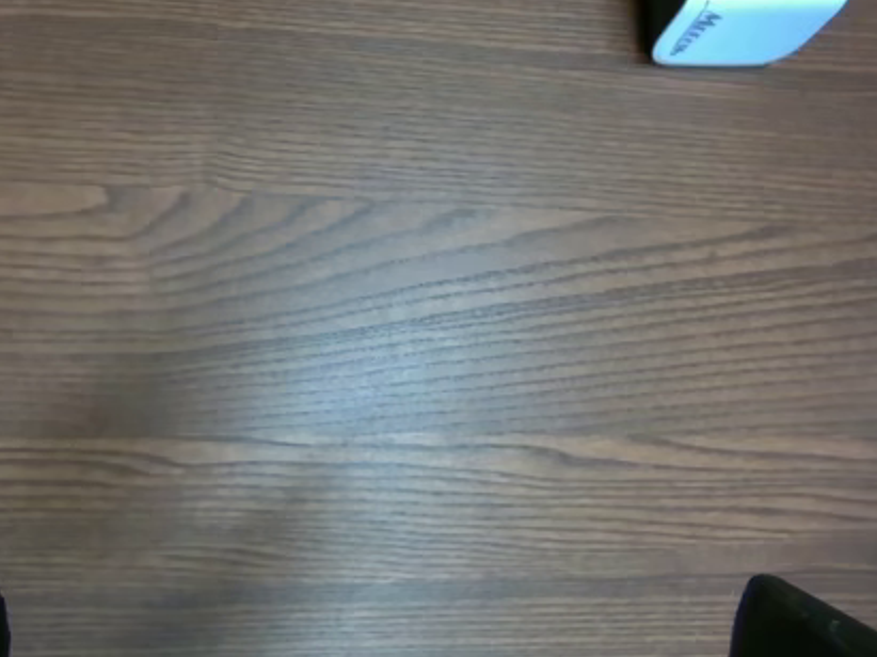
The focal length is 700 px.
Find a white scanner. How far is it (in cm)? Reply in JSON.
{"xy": [722, 24], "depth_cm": 35.4}
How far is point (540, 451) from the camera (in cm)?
35.8
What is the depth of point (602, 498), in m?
0.360
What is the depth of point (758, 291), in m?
0.385
